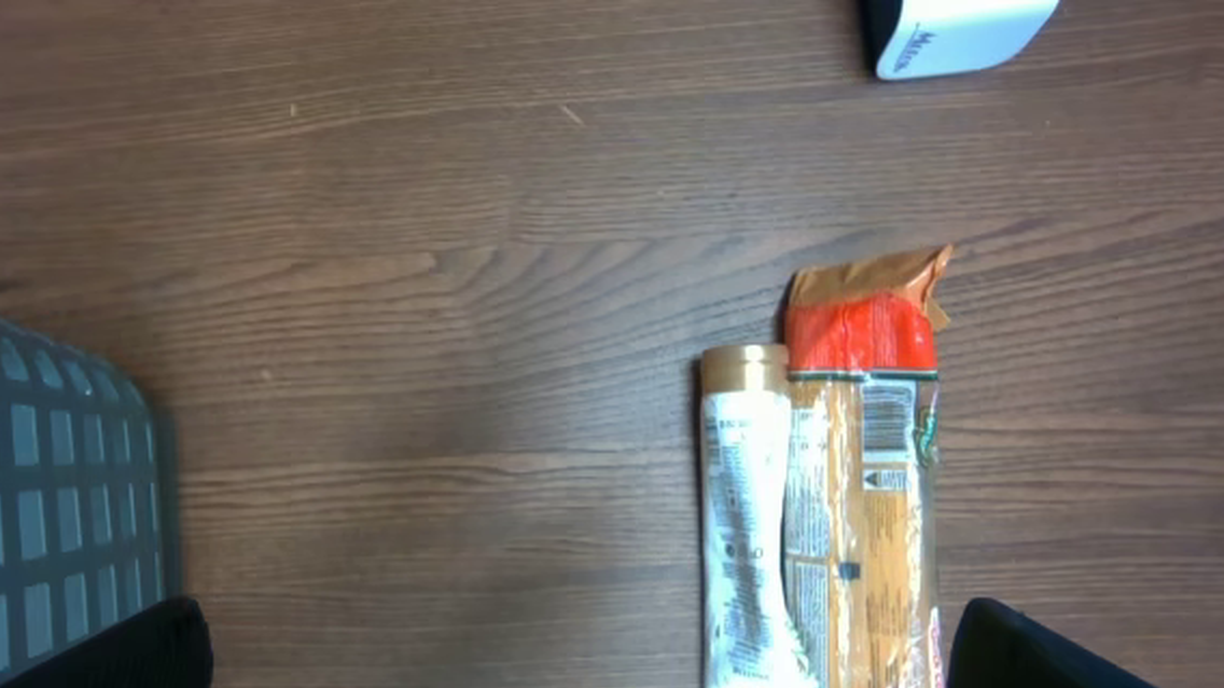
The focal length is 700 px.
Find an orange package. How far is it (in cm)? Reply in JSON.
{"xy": [865, 315], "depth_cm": 36.9}
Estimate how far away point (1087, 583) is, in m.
0.403
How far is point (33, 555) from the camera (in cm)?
27.0
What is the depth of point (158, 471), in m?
0.388
